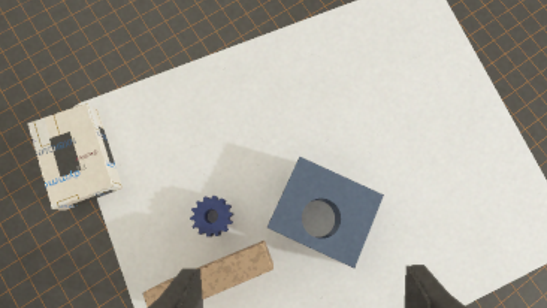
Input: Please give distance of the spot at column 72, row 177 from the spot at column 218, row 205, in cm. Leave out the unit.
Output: 14
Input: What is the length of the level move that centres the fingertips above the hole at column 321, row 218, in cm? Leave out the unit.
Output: 4
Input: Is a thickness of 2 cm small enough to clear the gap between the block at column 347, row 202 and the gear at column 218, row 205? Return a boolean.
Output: True
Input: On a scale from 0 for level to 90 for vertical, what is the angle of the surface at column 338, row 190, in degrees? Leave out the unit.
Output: 0
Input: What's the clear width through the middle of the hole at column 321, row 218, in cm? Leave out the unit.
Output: 4
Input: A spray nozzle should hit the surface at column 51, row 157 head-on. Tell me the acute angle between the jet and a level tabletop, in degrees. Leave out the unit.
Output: 90
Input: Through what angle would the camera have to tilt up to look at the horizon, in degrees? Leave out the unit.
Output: 79
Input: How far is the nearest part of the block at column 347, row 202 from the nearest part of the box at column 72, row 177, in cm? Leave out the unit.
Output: 15
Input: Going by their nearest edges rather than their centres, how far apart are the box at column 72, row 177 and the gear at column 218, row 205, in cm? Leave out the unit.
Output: 8
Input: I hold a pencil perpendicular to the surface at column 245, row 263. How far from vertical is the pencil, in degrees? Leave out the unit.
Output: 0
